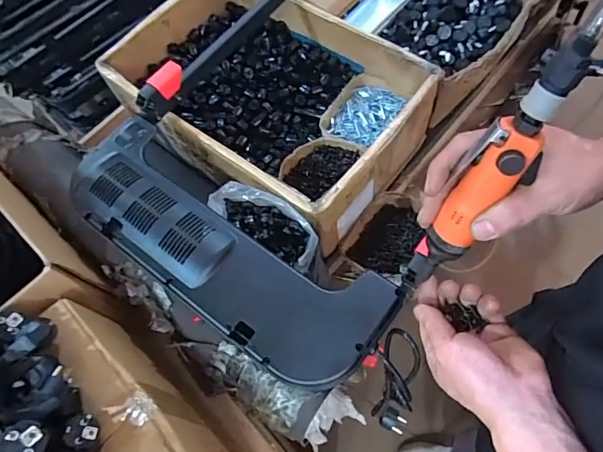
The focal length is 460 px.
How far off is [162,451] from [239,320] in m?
0.156

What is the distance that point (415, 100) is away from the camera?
2.376ft

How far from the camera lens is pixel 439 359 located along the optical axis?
0.425 meters

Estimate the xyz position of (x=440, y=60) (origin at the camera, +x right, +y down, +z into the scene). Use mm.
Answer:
(257, -307, 838)

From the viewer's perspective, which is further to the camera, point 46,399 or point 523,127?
point 46,399

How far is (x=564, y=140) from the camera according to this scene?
35.5 cm

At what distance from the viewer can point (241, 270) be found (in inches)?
22.72

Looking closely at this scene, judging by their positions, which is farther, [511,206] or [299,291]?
[299,291]

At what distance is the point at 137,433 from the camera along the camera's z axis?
0.498 metres

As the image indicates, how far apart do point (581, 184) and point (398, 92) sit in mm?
540

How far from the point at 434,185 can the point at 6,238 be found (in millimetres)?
563

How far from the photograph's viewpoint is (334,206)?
686 mm

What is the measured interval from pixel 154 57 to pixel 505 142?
785 mm

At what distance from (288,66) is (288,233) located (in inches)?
16.43

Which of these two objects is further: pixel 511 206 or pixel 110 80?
pixel 110 80

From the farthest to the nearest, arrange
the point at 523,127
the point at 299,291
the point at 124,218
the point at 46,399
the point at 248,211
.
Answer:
1. the point at 248,211
2. the point at 124,218
3. the point at 299,291
4. the point at 46,399
5. the point at 523,127

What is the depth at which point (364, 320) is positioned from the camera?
0.527m

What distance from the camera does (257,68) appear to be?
0.919 m

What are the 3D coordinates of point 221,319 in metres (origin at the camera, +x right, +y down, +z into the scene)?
(-0.094, 0.112, 0.545)

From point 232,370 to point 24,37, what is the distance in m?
1.237

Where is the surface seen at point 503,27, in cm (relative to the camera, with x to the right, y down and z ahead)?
(37.0, -36.2, 82.6)

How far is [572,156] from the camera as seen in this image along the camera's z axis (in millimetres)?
353

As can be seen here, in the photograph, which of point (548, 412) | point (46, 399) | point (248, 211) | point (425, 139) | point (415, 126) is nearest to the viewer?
point (548, 412)
